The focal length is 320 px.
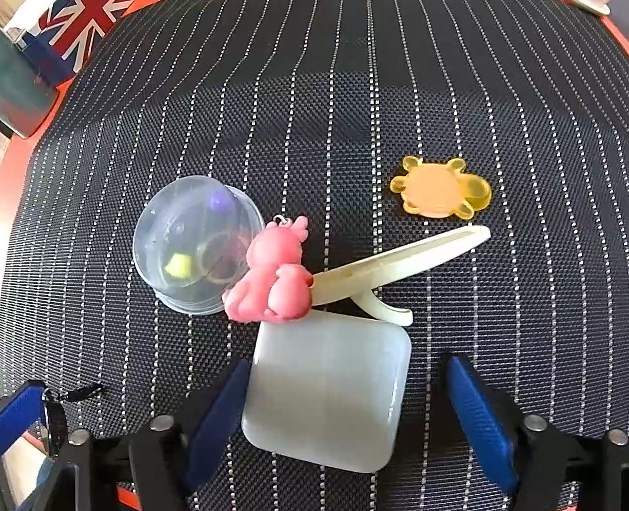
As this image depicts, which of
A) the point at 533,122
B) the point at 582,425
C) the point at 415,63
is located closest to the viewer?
the point at 582,425

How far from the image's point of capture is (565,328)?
0.345ft

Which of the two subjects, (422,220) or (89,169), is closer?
(422,220)

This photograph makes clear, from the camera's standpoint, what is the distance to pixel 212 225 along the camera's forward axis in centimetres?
11.7

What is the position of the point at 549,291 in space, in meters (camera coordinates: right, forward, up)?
(0.103, 0.111, -0.014)

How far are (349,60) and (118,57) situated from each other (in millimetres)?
229

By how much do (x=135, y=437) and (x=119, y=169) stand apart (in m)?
0.160

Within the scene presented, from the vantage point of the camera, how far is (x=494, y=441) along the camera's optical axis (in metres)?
0.062

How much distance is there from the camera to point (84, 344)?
0.137 m

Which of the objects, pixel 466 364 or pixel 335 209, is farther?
pixel 335 209

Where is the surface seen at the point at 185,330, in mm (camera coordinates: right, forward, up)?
(-58, 130, -32)

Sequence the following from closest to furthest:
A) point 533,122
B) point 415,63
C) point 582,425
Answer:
point 582,425 < point 533,122 < point 415,63

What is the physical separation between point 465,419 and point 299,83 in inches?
6.71

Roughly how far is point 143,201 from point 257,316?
0.337 ft

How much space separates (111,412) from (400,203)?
17.7 centimetres

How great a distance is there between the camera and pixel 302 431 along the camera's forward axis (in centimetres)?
9.9

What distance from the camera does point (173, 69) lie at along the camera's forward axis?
0.186m

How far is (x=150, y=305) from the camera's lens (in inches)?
5.35

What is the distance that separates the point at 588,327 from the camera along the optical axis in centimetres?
10.3

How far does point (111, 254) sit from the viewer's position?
148mm

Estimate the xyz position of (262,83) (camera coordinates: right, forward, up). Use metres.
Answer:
(-0.031, 0.156, 0.096)

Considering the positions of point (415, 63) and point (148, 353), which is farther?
point (415, 63)

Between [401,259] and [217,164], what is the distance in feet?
0.335
